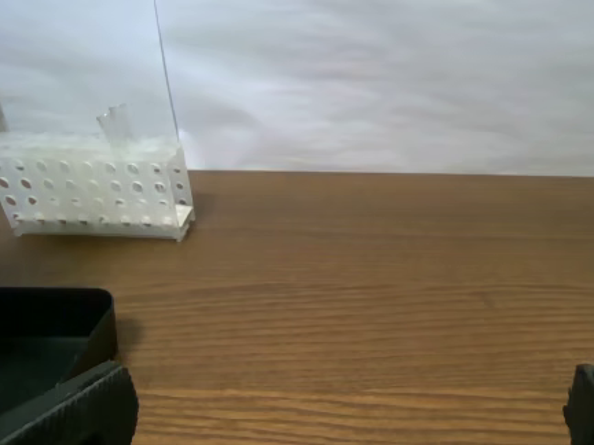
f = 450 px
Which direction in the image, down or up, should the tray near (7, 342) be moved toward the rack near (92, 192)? up
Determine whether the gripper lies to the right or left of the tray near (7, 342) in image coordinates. right
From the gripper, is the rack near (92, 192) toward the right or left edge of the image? left
